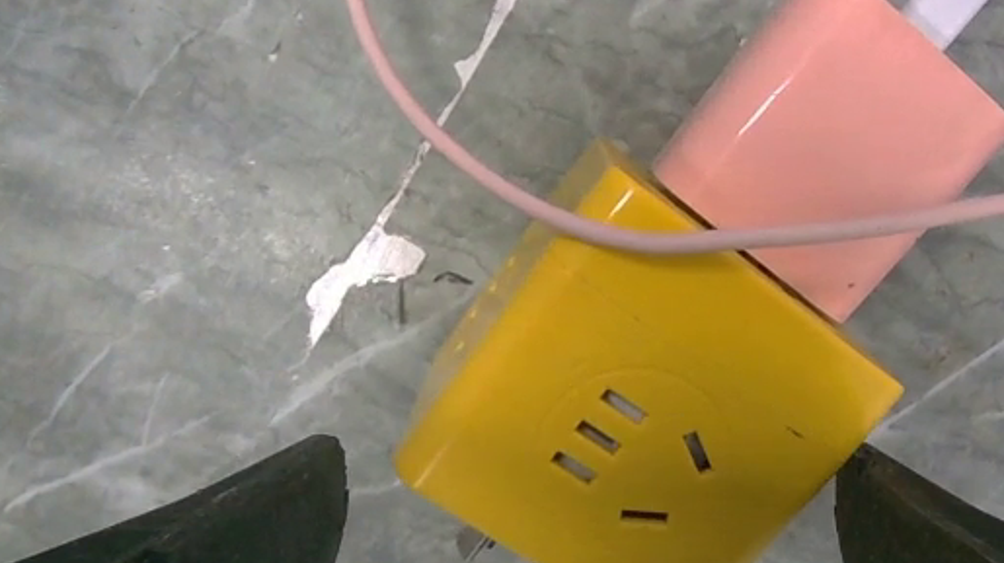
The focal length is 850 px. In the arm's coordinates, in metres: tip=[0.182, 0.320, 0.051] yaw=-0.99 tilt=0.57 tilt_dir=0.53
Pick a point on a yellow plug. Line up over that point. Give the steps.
Yellow plug: pixel (652, 402)
Spot straight below the gripper: (585, 456)
Gap right in the image ≈ 0.010 m
Gap up in the image ≈ 0.017 m
Image right, in the arm's axes = (cos(yaw), sin(yaw)) = (cos(-0.99), sin(-0.99)) = (0.549, -0.836)
Image up, in the arm's axes = (-sin(yaw), cos(yaw)) = (0.836, 0.549)
Move = gap right × image right + gap up × image up = 0.010 × (0.549, -0.836) + 0.017 × (0.836, 0.549) = (0.020, 0.001) m
Goal = tip + move = (0.182, 0.320) + (0.020, 0.001) = (0.202, 0.321) m
Length of the move = √(0.020² + 0.001²) = 0.02002 m
Lined up before moving (within 0.02 m)? 0.02002 ≥ 0.02, so no
